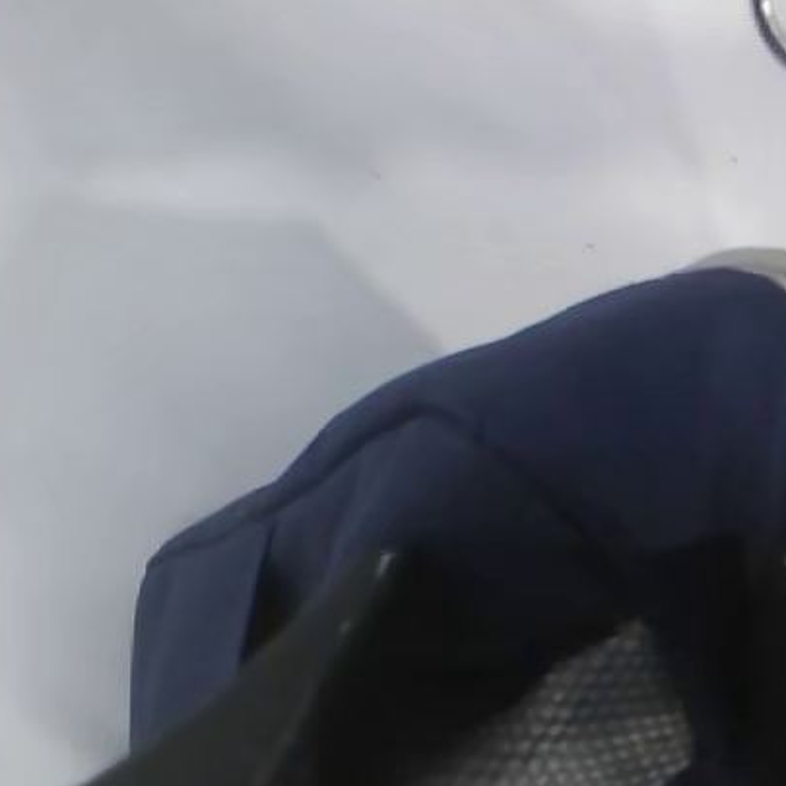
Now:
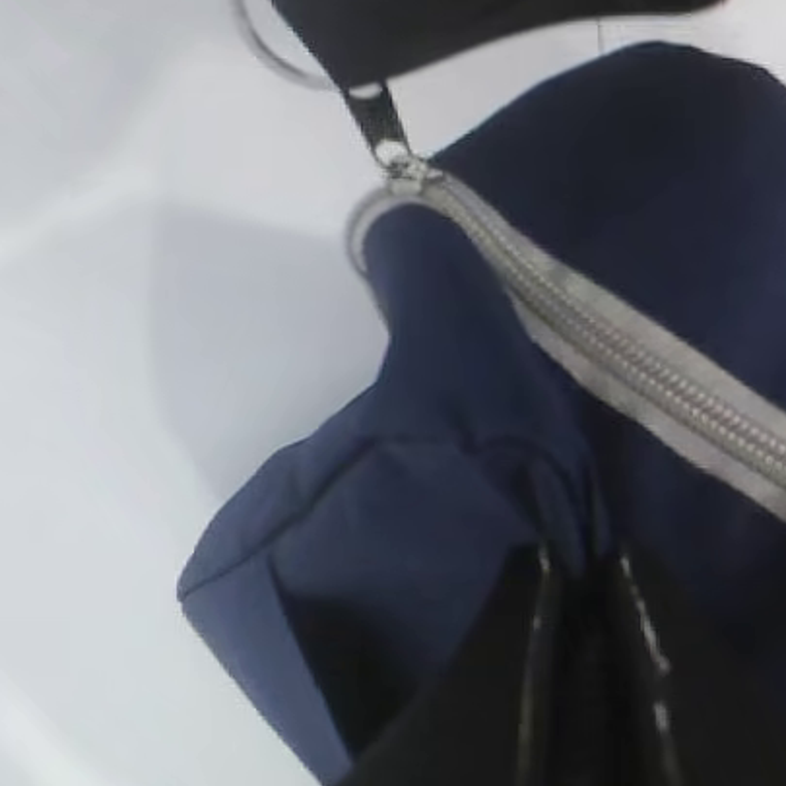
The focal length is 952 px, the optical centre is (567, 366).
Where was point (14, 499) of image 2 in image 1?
out of view
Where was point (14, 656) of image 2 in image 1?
out of view
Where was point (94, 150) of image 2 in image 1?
out of view
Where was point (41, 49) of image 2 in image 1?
out of view
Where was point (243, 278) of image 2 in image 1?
[114, 227]
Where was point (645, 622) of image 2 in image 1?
on the gripper
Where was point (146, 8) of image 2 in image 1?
out of view
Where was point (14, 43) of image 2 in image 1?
out of view
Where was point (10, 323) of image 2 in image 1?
out of view
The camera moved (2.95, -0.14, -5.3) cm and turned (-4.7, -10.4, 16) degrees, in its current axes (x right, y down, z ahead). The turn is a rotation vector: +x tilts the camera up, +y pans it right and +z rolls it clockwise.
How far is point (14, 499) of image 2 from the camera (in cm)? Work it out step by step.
Same point in image 1: out of view, so can't triangulate
Estimated depth ~ 33.4 cm
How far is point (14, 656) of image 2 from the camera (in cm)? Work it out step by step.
Same point in image 1: out of view, so can't triangulate
Estimated depth ~ 32.5 cm
